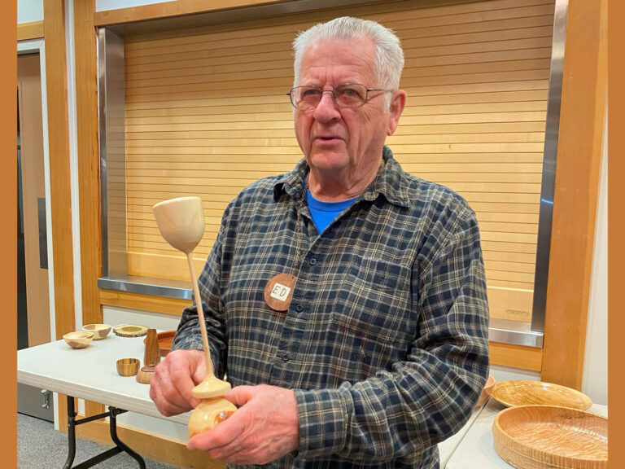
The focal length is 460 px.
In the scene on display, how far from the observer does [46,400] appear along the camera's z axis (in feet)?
10.2

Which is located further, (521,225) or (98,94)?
(98,94)

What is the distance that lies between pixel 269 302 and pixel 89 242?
225 centimetres

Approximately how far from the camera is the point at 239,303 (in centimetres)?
106

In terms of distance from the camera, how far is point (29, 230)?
10.3 feet

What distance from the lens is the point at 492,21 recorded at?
6.57ft

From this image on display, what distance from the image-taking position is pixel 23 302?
3203 millimetres

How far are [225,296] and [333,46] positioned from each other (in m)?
0.62

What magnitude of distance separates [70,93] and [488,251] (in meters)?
2.59

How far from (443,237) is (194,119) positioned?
2.18 m

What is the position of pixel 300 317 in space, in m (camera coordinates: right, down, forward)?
(-0.03, 0.18, 0.99)

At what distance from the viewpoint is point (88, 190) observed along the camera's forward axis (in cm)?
284

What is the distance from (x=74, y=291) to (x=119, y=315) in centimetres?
36

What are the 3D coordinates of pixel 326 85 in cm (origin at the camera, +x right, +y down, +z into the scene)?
(3, -33, 100)

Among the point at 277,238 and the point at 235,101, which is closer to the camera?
the point at 277,238

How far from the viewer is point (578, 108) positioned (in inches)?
69.8

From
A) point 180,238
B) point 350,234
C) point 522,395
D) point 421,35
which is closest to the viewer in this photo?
point 180,238

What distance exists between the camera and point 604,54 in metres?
1.72

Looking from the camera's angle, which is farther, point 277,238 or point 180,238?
point 277,238

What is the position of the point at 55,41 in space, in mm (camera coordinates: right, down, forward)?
(-1560, -1174, 2768)

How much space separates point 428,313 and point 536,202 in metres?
1.36

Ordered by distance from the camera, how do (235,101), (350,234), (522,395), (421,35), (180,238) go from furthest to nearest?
1. (235,101)
2. (421,35)
3. (522,395)
4. (350,234)
5. (180,238)

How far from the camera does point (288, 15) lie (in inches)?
94.4
